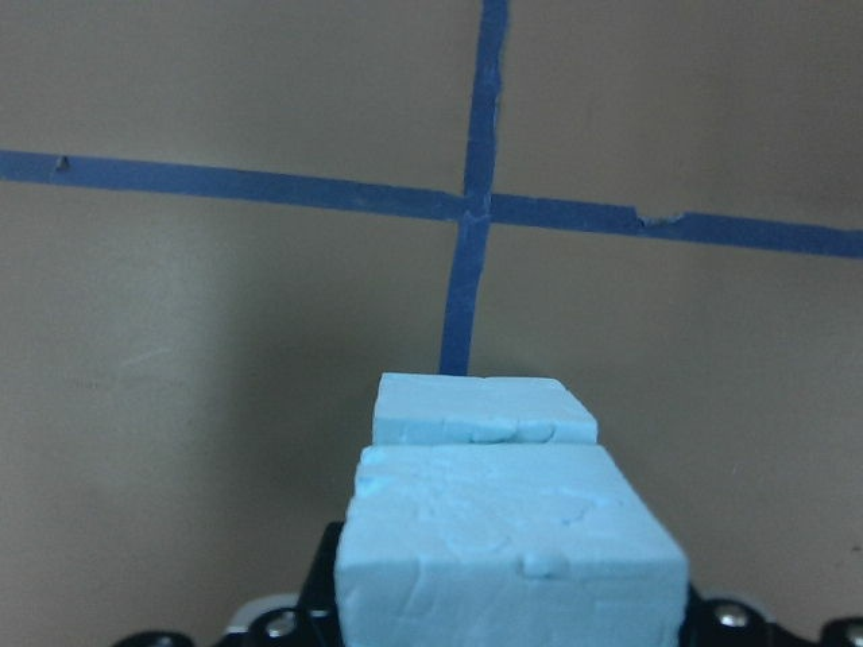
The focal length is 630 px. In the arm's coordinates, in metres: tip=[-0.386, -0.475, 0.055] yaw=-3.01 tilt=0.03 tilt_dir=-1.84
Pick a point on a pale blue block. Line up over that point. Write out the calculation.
Pale blue block: at (506, 558)
Going straight down, the gripper lands at: (469, 473)
Gap right in the picture ≈ 0.001 m
Gap up in the picture ≈ 0.020 m (as if seen from straight overhead; perspective puts the point's pixel below the landing spot)
Picture right, in the arm's axes = (cos(yaw), sin(yaw)) = (cos(-3.01), sin(-3.01)) = (-0.991, -0.131)
Picture up, in the arm's axes = (-sin(yaw), cos(yaw)) = (0.131, -0.991)
Move = gap right * picture right + gap up * picture up = 0.001 * (-0.991, -0.131) + 0.020 * (0.131, -0.991) = (0.002, -0.020) m
Target = tip + move = (-0.386, -0.475) + (0.002, -0.020) = (-0.384, -0.495) m
Distance to move = sqrt(0.002^2 + (-0.020)^2) = 0.02010 m
Lined up before the move (within 0.02 m)? 0.02010 >= 0.02, so no
